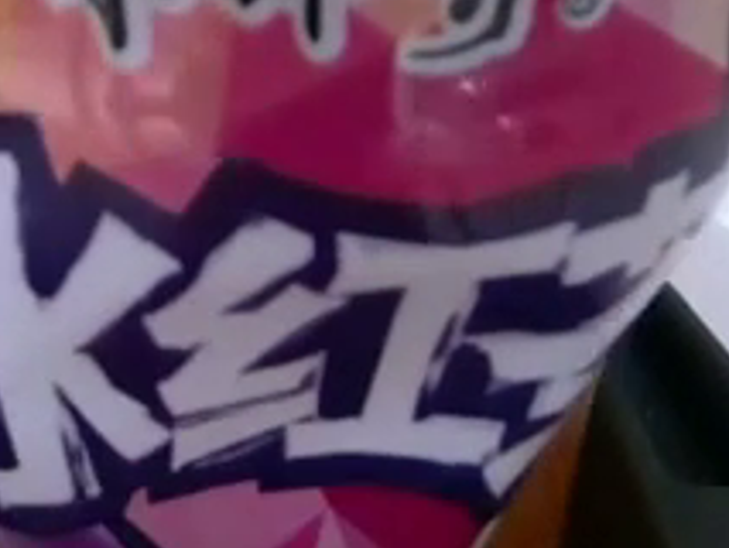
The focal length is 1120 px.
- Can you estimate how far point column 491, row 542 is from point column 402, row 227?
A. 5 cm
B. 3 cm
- B. 3 cm
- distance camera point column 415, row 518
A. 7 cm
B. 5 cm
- A. 7 cm
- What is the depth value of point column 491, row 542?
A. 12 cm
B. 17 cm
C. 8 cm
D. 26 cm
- C. 8 cm
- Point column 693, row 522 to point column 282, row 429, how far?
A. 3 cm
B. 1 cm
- A. 3 cm
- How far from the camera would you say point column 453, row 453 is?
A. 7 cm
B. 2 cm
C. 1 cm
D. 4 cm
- A. 7 cm
